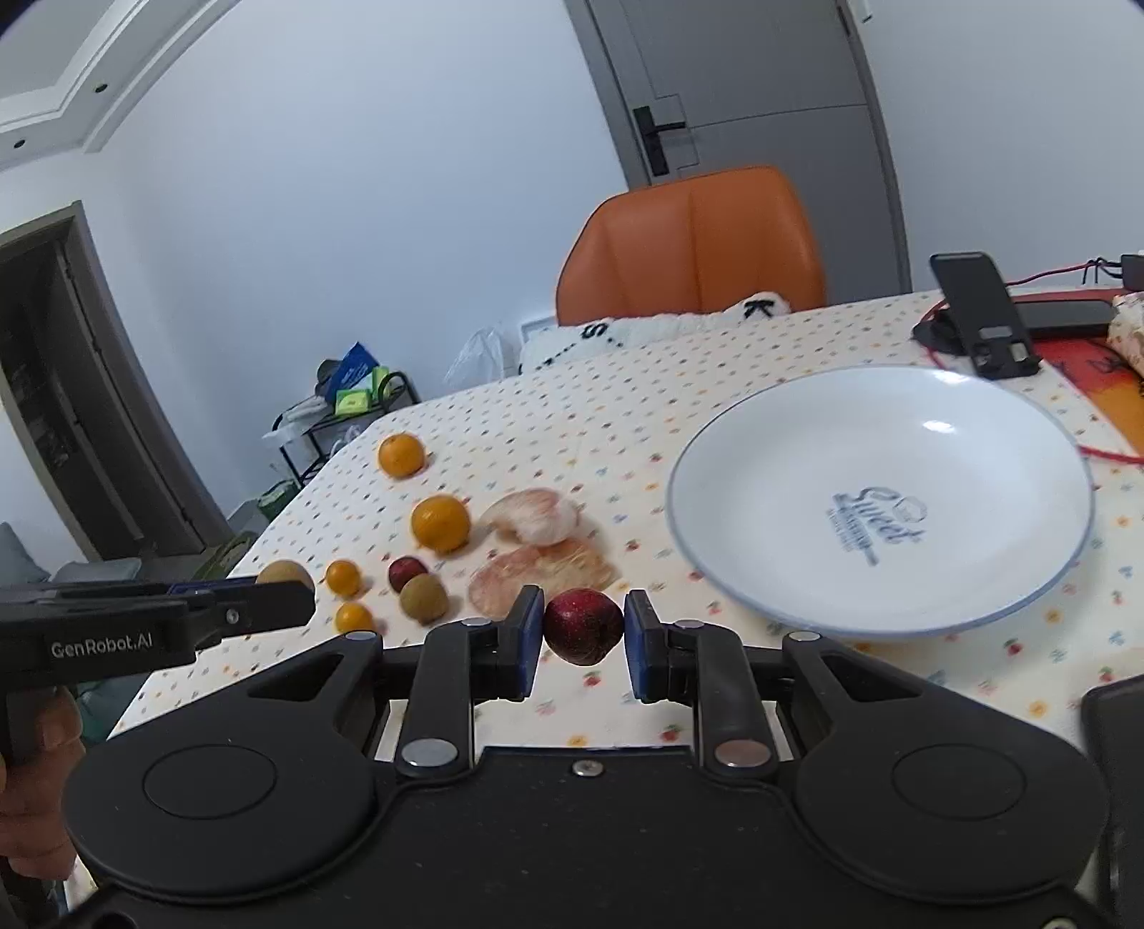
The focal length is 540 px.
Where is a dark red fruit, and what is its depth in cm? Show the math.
Position in the image: (582, 627)
Opposite edges: (554, 597), (608, 652)
Apparent size = √((608 − 554)² + (652 − 597)²) = 77 px
Physical size ≈ 1.9 cm
Depth = focal length × physical size ÷ apparent size = 540 × 1.9 ÷ 77 = 13.3 cm
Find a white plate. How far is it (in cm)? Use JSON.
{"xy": [744, 564], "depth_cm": 23.3}
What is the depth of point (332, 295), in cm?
184.0
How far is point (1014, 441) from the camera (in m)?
0.211
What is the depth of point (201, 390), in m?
2.156
